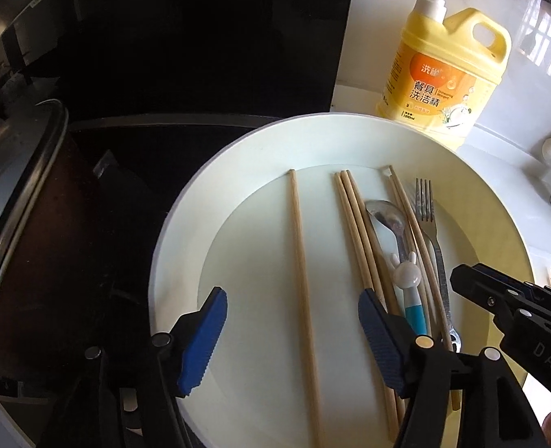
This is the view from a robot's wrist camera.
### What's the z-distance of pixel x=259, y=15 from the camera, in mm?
185 mm

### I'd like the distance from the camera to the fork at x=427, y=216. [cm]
20.4 cm

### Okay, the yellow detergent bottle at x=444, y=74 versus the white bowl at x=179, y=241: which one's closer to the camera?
the white bowl

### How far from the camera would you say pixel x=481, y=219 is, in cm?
17.8 cm

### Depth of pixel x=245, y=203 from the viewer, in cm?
21.1 cm

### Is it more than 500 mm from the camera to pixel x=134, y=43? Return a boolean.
false

